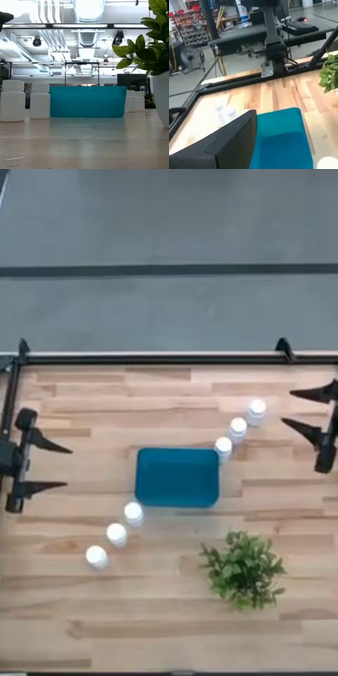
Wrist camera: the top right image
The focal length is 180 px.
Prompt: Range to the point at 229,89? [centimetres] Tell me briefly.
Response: Along the camera's viewing axis, the point at 229,89 is 69.1 centimetres out.

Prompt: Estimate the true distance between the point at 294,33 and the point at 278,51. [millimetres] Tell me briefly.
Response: The distance from the point at 294,33 to the point at 278,51 is 483 millimetres.

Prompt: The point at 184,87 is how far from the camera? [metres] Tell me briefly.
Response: Seen from the camera, the point at 184,87 lies at a depth of 3.024 metres.

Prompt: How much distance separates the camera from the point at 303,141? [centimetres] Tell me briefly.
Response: The camera sees the point at 303,141 at a depth of 36.6 centimetres.

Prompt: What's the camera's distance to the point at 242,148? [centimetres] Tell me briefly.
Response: The camera sees the point at 242,148 at a depth of 8.2 centimetres.

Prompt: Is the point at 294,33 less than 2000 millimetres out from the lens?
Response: yes

